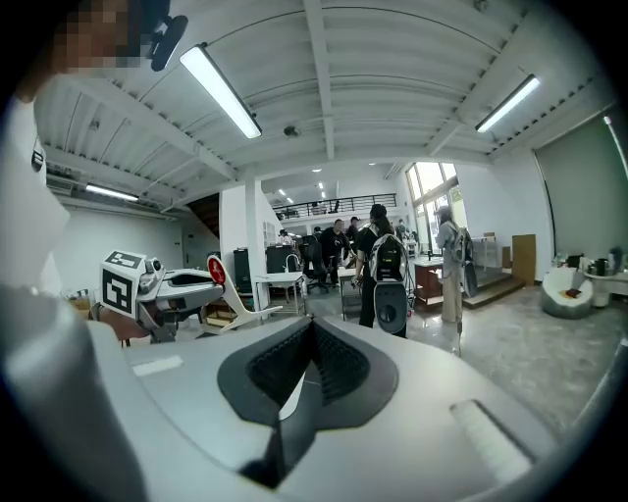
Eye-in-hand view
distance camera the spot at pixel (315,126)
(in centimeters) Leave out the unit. 180.4
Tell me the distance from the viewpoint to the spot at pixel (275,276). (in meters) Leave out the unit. 2.462
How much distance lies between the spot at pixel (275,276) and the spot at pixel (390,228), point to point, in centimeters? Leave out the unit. 190.9
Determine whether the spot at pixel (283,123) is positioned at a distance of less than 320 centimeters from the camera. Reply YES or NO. YES
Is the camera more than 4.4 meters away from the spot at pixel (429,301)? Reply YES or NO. NO
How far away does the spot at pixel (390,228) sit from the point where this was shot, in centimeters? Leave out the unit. 138.9
